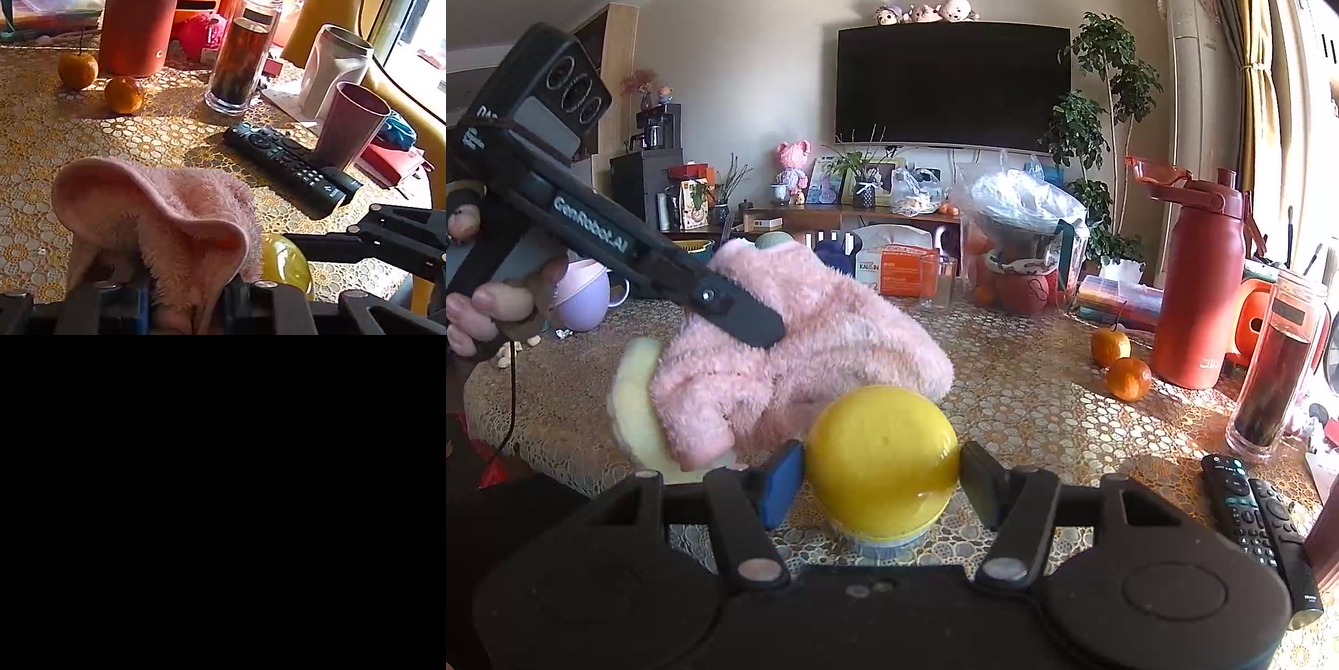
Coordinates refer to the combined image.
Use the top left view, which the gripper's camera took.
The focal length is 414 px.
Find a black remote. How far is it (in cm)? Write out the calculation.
Position in the image: (292, 168)
Endpoints: (228, 128), (343, 204)
Span in the image = √((343 − 228)² + (204 − 128)²) = 138 px
Actual span ≈ 16.3 cm
Depth = focal length × actual span / span in the image = 414 × 16.3 / 138 = 48.9 cm
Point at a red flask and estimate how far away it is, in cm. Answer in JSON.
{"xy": [143, 2], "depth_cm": 51.7}
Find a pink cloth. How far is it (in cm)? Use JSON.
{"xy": [168, 218], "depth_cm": 12.3}
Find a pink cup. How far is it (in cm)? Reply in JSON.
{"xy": [350, 124], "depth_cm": 46.6}
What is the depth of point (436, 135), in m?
0.920
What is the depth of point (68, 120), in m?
0.463
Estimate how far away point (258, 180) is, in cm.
45.8
